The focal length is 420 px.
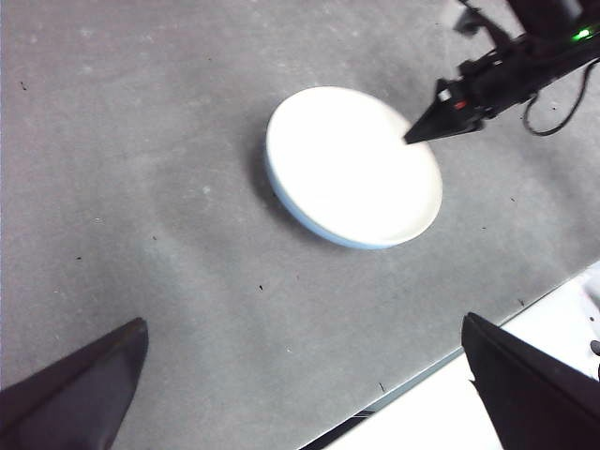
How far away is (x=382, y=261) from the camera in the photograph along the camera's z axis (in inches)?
19.65

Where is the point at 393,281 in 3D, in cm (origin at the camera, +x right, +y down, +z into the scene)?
(9.9, 6.5, 48.9)

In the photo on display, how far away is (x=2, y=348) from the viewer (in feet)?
1.19

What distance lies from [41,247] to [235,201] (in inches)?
7.76

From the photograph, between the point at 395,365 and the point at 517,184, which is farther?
the point at 517,184

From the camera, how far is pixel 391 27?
749 millimetres

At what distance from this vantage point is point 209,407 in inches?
14.91

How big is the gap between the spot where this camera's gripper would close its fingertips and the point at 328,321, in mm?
332

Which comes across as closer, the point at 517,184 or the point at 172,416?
the point at 172,416

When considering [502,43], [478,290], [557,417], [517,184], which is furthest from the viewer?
[517,184]

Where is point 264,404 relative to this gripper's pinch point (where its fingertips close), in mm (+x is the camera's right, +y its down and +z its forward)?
(-40, 135, 268)

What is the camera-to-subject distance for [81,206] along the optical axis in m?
0.44

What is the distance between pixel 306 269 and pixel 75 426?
1.255ft

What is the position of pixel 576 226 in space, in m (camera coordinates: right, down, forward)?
(0.382, 0.002, 0.609)

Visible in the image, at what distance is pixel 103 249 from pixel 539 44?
456 mm

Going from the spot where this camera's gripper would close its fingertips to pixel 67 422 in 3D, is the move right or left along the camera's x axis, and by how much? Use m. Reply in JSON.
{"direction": "left", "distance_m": 0.050}

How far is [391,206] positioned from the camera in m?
0.49

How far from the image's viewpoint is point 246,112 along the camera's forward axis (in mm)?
567

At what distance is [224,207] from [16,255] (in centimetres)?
20.4

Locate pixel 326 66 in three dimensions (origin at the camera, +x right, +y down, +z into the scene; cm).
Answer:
(3.0, -24.5, 65.5)

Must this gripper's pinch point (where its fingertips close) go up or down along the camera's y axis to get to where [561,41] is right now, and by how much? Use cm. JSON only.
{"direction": "up", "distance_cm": 19.1}

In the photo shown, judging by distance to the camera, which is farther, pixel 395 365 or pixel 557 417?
pixel 395 365

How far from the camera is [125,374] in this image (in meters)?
0.11

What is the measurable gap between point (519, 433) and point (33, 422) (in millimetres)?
99

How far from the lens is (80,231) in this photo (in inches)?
16.97

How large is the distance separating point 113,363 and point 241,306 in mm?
333

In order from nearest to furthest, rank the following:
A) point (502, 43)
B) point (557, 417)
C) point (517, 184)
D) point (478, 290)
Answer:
point (557, 417) < point (502, 43) < point (478, 290) < point (517, 184)
